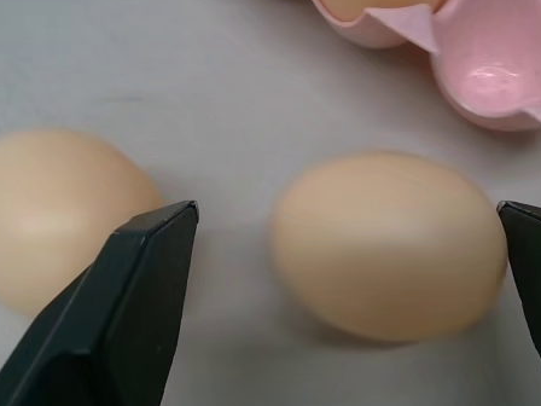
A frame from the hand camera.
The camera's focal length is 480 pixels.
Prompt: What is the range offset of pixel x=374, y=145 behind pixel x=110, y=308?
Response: 6.5 centimeters

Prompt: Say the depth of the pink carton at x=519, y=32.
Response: 12.9 centimeters

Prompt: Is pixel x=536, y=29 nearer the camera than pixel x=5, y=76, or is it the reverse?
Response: Pixel x=536, y=29

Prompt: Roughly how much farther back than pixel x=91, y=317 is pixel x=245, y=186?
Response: 6.0 centimeters

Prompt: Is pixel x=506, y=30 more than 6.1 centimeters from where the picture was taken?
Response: Yes

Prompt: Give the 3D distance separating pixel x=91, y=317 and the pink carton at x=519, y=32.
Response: 13.2 centimeters

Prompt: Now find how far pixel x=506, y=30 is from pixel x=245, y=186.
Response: 8.7 centimeters

